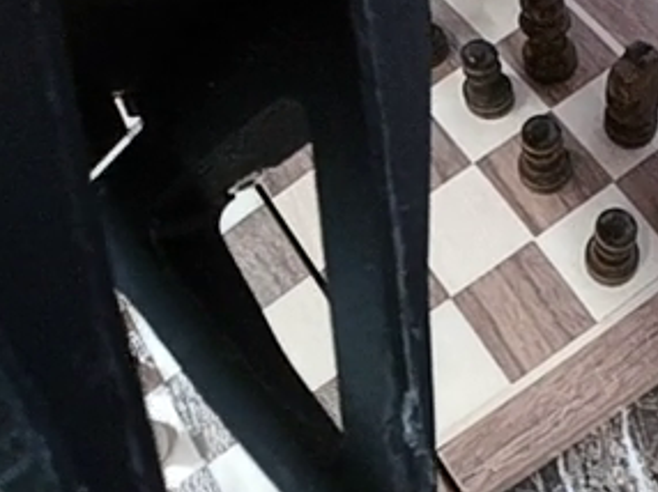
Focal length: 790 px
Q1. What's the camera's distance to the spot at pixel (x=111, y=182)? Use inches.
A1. Approximately 4.6 inches

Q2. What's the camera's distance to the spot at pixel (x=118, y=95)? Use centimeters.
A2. Approximately 11.5 centimeters

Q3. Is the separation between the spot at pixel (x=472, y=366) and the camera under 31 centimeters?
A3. Yes

